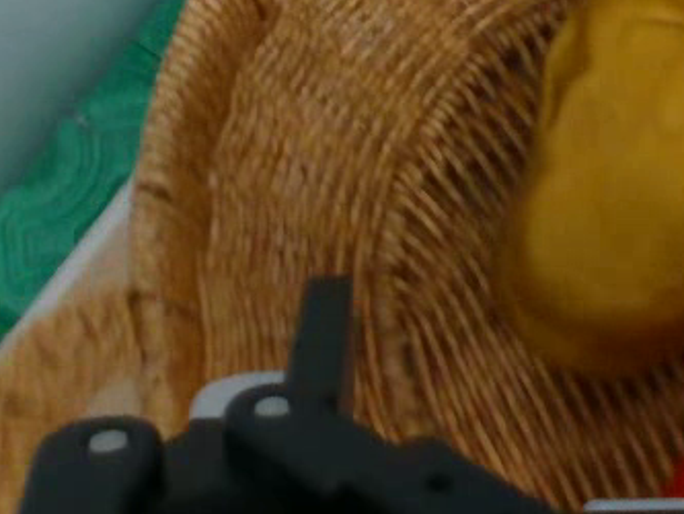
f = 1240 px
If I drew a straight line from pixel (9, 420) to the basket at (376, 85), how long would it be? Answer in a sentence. The basket at (376, 85) lies at a distance from pixel (9, 420) of about 12.6 centimeters.
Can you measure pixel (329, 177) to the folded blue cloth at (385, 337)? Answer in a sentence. This image doesn't seem to have a folded blue cloth in it.
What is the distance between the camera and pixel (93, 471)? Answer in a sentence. Pixel (93, 471) has a depth from the camera of 12.8 centimeters.
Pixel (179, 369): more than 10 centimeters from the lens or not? Yes
